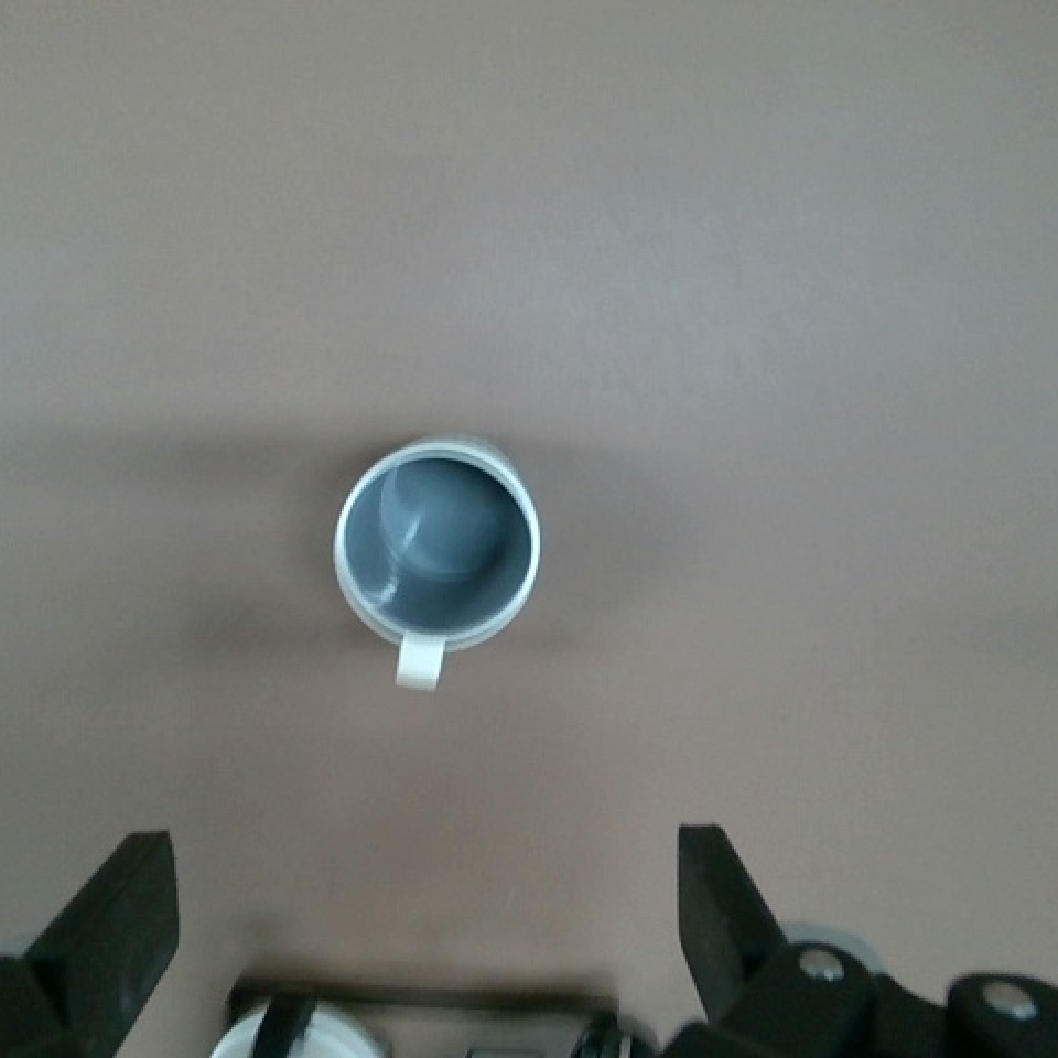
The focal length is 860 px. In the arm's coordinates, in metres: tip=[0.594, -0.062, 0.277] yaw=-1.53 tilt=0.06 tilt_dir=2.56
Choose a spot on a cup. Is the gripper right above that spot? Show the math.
Cup: pixel (437, 549)
Going straight down, the gripper lands at: (474, 572)
Gap right in the picture: about -0.019 m
Gap up in the picture: about 0.009 m
Picture right, in the arm's axes = (cos(yaw), sin(yaw)) = (cos(-1.53), sin(-1.53)) = (0.041, -0.999)
Picture up, in the arm's axes = (-sin(yaw), cos(yaw)) = (0.999, 0.041)
Move = gap right * picture right + gap up * picture up = -0.019 * (0.041, -0.999) + 0.009 * (0.999, 0.041) = (0.008, 0.019) m
Goal = tip + move = (0.594, -0.062) + (0.008, 0.019) = (0.602, -0.043) m
Distance to move = sqrt(0.008^2 + 0.019^2) = 0.021 m
Lined up (within 0.02 m)? 0.021 >= 0.02, so no
